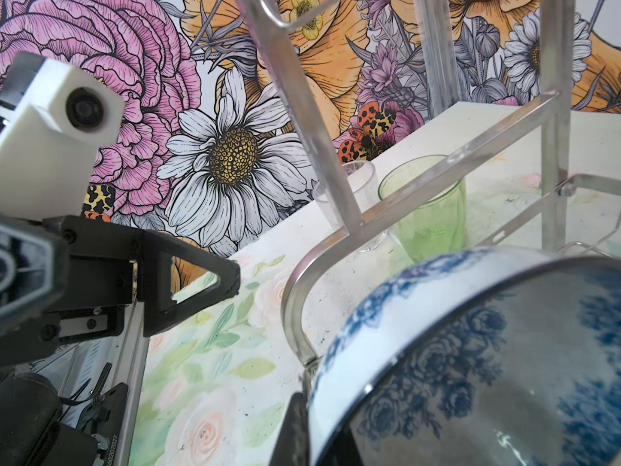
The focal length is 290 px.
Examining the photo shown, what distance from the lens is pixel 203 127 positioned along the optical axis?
51.4cm

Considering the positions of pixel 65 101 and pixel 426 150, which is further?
pixel 426 150

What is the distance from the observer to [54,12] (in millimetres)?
404

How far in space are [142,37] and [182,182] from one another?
0.209 metres

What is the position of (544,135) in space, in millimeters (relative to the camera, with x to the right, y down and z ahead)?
(165, -63, 203)

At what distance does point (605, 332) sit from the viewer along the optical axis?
0.302 feet

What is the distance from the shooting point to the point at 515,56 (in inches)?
18.83

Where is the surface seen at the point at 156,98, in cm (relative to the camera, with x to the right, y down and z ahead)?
(-24.7, -20.1, 47.6)

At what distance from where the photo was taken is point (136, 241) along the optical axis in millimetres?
194

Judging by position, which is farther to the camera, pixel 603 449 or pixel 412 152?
pixel 412 152

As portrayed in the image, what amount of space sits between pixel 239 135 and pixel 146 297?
1.327ft

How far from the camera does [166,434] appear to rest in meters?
0.319

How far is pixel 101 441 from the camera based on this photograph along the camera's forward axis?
33.2 cm

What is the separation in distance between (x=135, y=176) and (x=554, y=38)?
560mm

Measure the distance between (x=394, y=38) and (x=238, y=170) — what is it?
15.02 inches

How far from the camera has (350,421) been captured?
0.061 meters

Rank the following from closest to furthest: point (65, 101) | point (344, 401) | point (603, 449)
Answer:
point (344, 401)
point (603, 449)
point (65, 101)

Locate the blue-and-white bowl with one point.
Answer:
[490, 373]
